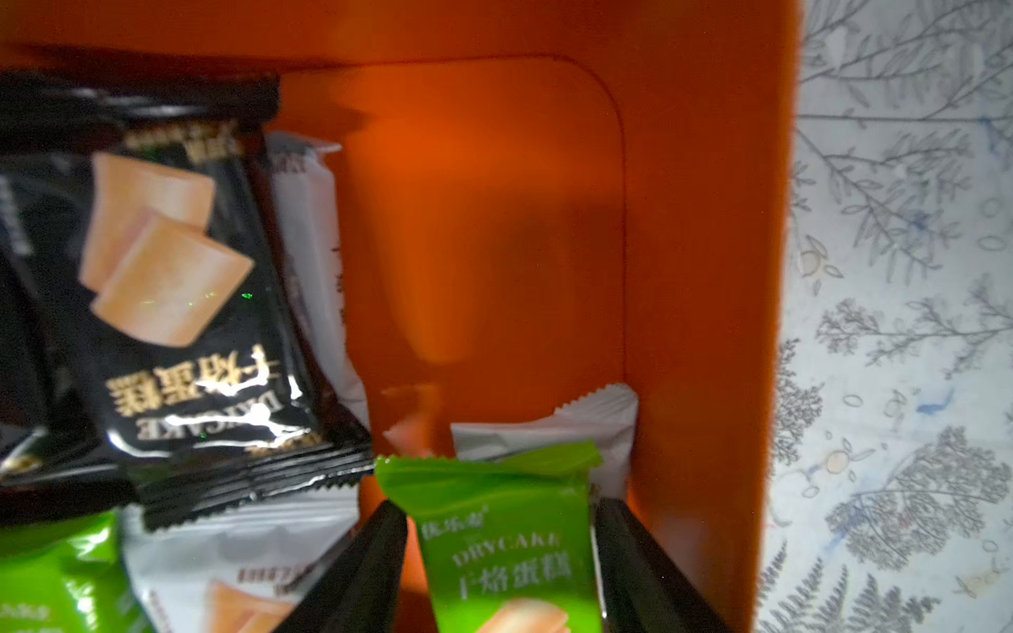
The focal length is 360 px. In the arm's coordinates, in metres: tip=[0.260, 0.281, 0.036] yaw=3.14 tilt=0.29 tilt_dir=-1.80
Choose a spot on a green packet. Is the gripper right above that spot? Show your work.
Green packet: at (501, 517)
Spot straight below the gripper: (503, 519)
Error right in the image ~ -0.001 m
Error up in the image ~ 0.008 m
Image right, in the arm's axes = (cos(yaw), sin(yaw)) = (cos(3.14), sin(3.14)) = (-1.000, 0.002)
Image up, in the arm's axes = (-sin(yaw), cos(yaw)) = (-0.002, -1.000)
Move = error right * image right + error up * image up = -0.001 * (-1.000, 0.002) + 0.008 * (-0.002, -1.000) = (0.001, -0.008) m
Target = tip + move = (0.260, 0.281) + (0.001, -0.008) = (0.261, 0.273) m
Distance to move = sqrt(0.001**2 + (-0.008)**2) = 0.008 m
Lined up (within 0.02 m)? 0.008 < 0.02, so yes
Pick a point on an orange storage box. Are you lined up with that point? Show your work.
Orange storage box: at (561, 165)
Spot straight below the gripper: (503, 519)
Error right in the image ~ 0.017 m
Error up in the image ~ 0.088 m
Image right, in the arm's axes = (cos(yaw), sin(yaw)) = (cos(3.14), sin(3.14)) = (-1.000, 0.002)
Image up, in the arm's axes = (-sin(yaw), cos(yaw)) = (-0.002, -1.000)
Move = error right * image right + error up * image up = 0.017 * (-1.000, 0.002) + 0.088 * (-0.002, -1.000) = (-0.017, -0.088) m
Target = tip + move = (0.260, 0.281) + (-0.017, -0.088) = (0.243, 0.193) m
Distance to move = sqrt((-0.017)**2 + (-0.088)**2) = 0.090 m
Lined up (within 0.02 m)? 0.090 >= 0.02, so no
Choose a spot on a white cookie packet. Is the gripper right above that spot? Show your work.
White cookie packet: at (304, 194)
Spot straight below the gripper: (503, 519)
Error right in the image ~ -0.045 m
Error up in the image ~ 0.077 m
Image right, in the arm's axes = (cos(yaw), sin(yaw)) = (cos(3.14), sin(3.14)) = (-1.000, 0.002)
Image up, in the arm's axes = (-sin(yaw), cos(yaw)) = (-0.002, -1.000)
Move = error right * image right + error up * image up = -0.045 * (-1.000, 0.002) + 0.077 * (-0.002, -1.000) = (0.045, -0.077) m
Target = tip + move = (0.260, 0.281) + (0.045, -0.077) = (0.305, 0.204) m
Distance to move = sqrt(0.045**2 + (-0.077)**2) = 0.089 m
Lined up (within 0.02 m)? 0.089 >= 0.02, so no
